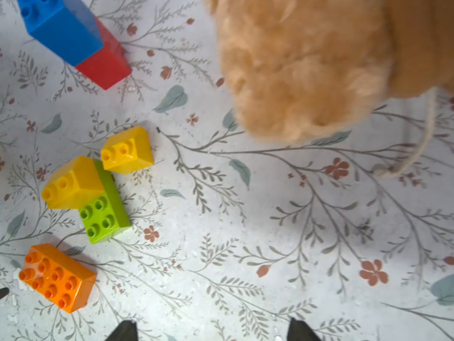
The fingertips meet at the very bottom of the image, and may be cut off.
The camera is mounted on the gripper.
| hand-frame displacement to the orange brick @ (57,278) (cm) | left: 13.9, down: 6.1, forward: 9.3 |
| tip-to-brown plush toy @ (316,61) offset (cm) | right: 4.4, up: 9.3, forward: 5.5 |
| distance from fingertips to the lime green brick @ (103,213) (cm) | 14.9 |
